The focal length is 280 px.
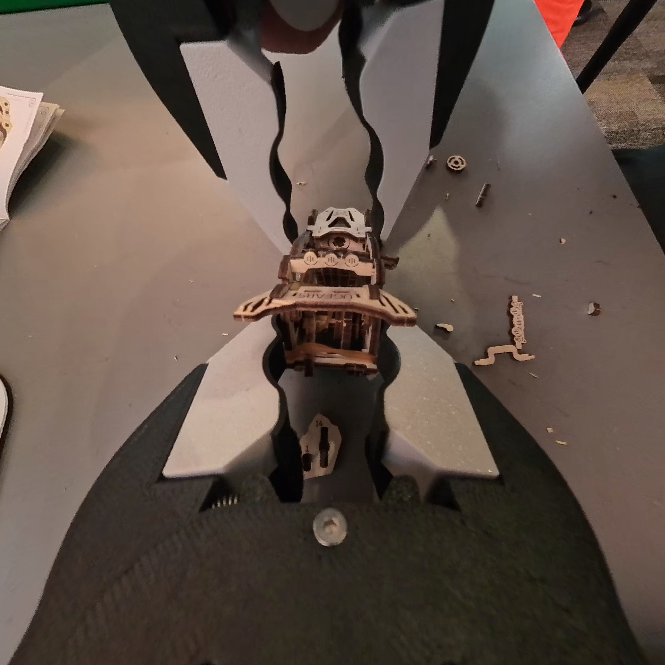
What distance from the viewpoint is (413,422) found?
0.238ft

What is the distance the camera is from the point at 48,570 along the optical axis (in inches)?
5.07

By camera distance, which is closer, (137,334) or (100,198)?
(137,334)

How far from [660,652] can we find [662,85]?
205.6 centimetres

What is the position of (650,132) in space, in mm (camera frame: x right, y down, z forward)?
(1277, -802, 1119)

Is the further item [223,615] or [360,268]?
[360,268]

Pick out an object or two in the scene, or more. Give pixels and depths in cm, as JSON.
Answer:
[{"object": "paper booklet", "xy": [21, 144], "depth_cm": 18.4}, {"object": "grey table", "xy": [108, 251], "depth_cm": 18.1}, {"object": "small slotted wooden tag", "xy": [320, 451], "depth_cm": 14.1}, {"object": "wooden model car", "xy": [329, 306], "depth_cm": 9.4}]

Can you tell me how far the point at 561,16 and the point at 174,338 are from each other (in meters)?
1.812

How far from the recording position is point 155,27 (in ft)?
0.244

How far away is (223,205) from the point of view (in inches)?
7.53

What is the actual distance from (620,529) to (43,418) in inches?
11.63

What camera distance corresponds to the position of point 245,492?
0.188ft

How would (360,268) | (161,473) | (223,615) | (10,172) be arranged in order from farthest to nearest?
(10,172) → (360,268) → (161,473) → (223,615)

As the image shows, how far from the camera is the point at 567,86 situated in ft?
0.729

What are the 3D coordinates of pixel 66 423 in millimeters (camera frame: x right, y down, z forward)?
(-142, 49, 149)

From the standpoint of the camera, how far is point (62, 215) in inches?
7.47

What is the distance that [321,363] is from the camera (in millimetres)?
124

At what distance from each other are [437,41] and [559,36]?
69.03 inches
